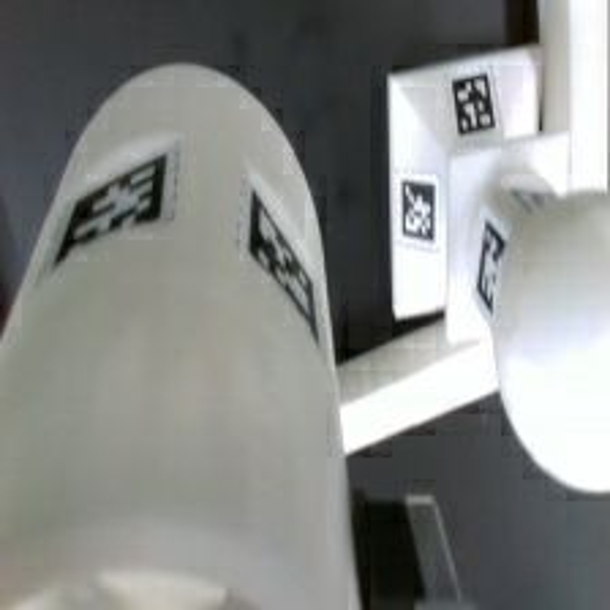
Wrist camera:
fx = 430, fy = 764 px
What's the distance from my viewpoint to the surface at 556,565?
Around 339 mm.
Tell me how far into the scene the surface at 540,303 sits, measured from the camera.
Around 143 mm.
How much more distant than the surface at 300,151 is the surface at 595,524?
Around 71 mm.
Is the surface at 494,546 further back in the scene than the surface at 50,83? Return a boolean.
True
Camera distance of the surface at 516,309?
Around 151 mm.
